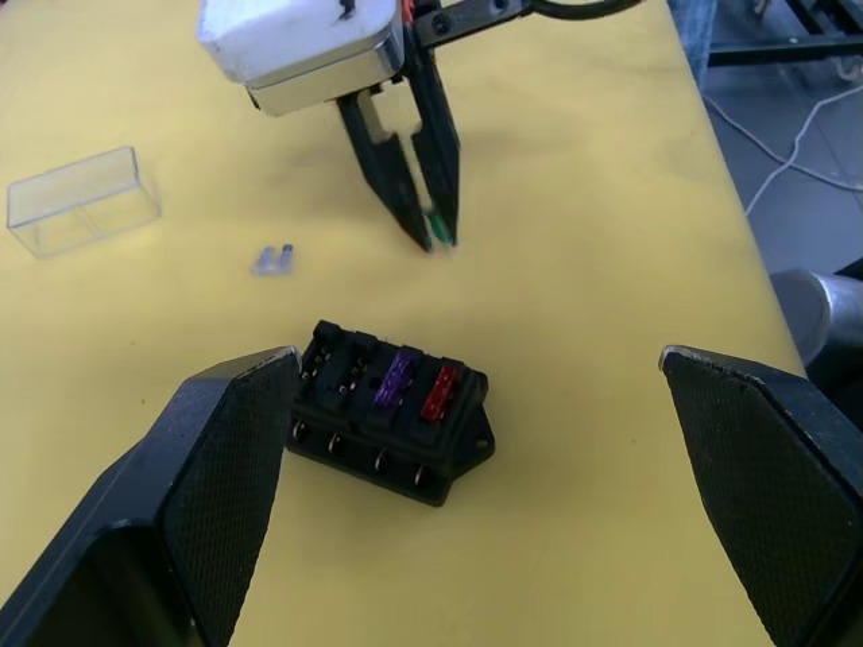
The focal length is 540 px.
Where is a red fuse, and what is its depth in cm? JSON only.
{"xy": [438, 391], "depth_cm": 17.4}
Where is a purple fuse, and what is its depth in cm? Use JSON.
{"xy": [394, 383], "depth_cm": 17.9}
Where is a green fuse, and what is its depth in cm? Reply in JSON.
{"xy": [436, 228], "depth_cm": 24.4}
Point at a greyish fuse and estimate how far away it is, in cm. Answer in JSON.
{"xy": [274, 260], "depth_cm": 25.6}
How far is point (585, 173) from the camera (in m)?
0.267
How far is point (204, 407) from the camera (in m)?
0.069
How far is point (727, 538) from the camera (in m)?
0.080
